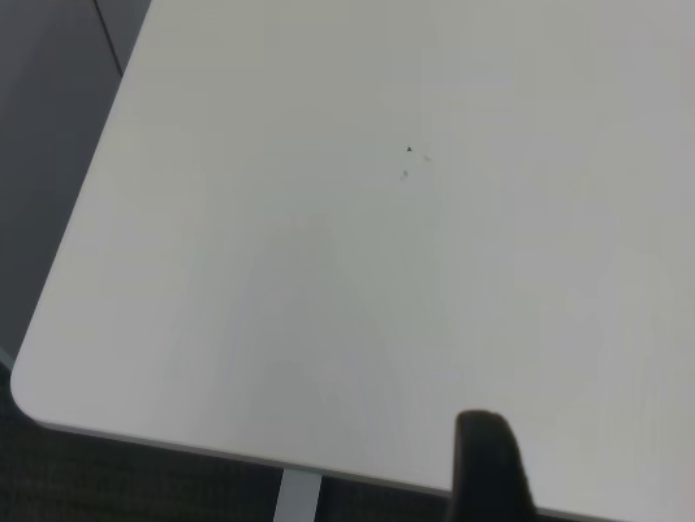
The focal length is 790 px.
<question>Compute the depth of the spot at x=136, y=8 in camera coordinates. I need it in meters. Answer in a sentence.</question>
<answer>The estimated depth of the spot at x=136, y=8 from the camera is 1.089 meters.</answer>
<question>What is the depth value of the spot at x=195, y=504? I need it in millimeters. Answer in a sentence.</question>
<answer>The camera sees the spot at x=195, y=504 at a depth of 1256 millimeters.</answer>
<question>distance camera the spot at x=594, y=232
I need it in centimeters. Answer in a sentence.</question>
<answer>From the viewpoint of this photo, the spot at x=594, y=232 is 53.8 centimeters away.</answer>
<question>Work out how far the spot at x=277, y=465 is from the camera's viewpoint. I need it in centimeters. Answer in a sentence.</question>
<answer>The camera sees the spot at x=277, y=465 at a depth of 47.4 centimeters.</answer>
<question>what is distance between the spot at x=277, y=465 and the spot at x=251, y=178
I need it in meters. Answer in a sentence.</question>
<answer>The segment joining the spot at x=277, y=465 and the spot at x=251, y=178 has a length of 0.200 meters.</answer>
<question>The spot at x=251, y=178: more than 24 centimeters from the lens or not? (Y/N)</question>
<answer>Y.</answer>
